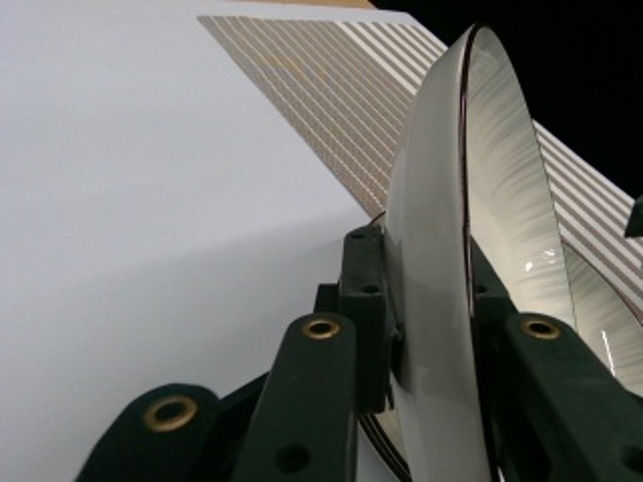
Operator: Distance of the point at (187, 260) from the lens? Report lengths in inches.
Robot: Roughly 8.8 inches.
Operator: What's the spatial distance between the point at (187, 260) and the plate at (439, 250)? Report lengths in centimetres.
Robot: 17.2 centimetres or so.
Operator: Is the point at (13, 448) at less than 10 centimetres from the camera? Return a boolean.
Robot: False
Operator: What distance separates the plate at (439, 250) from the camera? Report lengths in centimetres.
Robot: Around 7.7 centimetres.
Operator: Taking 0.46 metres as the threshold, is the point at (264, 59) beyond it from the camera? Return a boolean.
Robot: False
